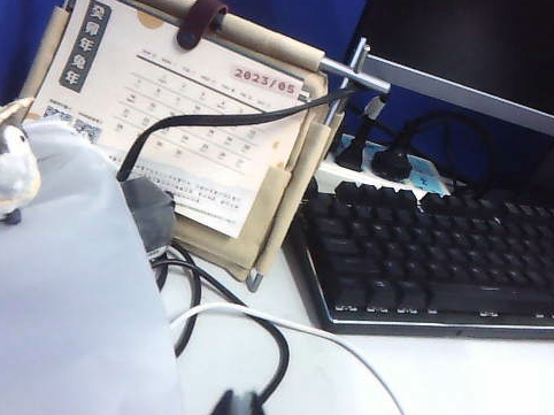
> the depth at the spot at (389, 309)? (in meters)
Depth: 0.35 meters.
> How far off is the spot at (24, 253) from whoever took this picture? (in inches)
About 10 inches.
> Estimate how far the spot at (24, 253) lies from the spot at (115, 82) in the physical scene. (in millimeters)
I'd say 143 millimeters.
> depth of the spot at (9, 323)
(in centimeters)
It's roughly 21 centimeters from the lens.
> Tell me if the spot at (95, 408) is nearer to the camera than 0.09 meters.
No
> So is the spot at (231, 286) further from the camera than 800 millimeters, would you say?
No
